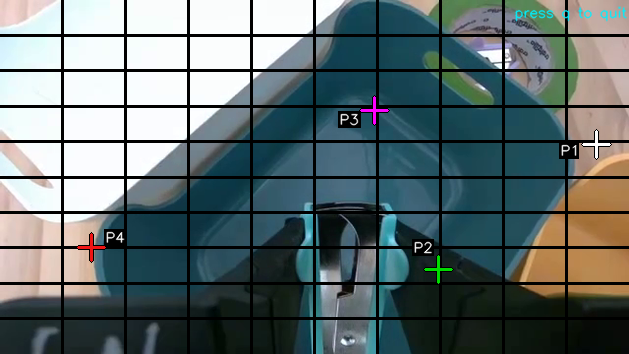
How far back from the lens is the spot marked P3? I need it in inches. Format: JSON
{"value_in": 9.4}

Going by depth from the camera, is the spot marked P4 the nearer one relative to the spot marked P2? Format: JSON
{"value": false}

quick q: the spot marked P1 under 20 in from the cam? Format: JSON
{"value": true}

